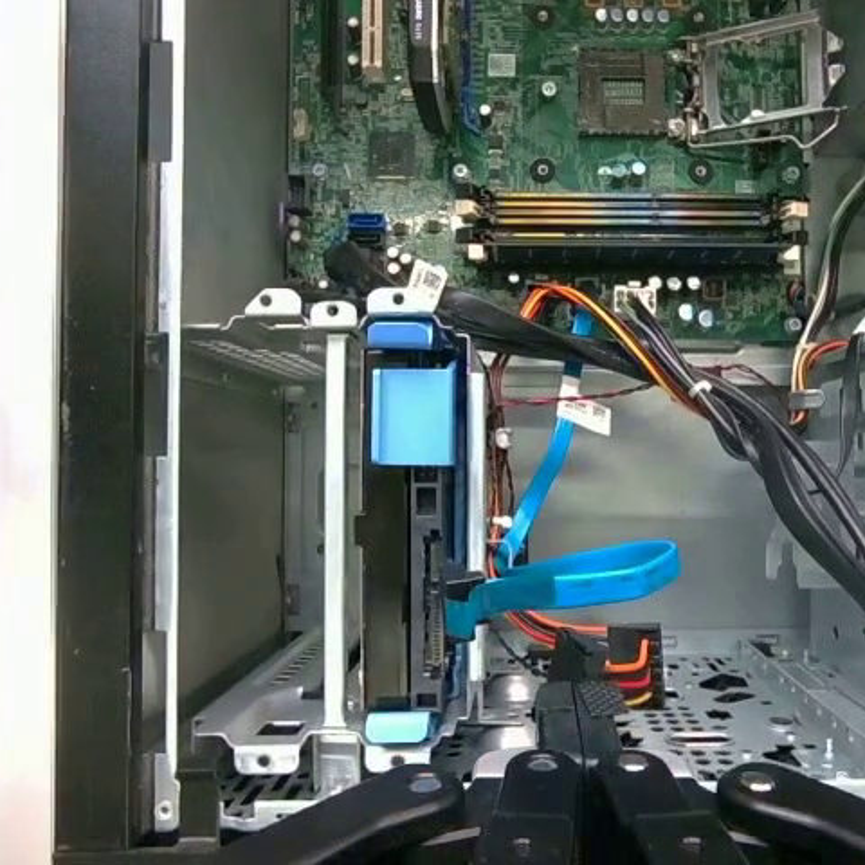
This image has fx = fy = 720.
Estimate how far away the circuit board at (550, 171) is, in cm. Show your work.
Physical size ≈ 24.3 cm
Endpoints: (291, 171), (804, 171)
Size in the image = 804 - 291 = 513 px
Distance = focal length · physical size / size in the image = 720 · 24.3 / 513 = 34.1 cm
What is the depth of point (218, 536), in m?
0.260
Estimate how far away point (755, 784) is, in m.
0.107
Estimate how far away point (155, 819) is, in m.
0.180
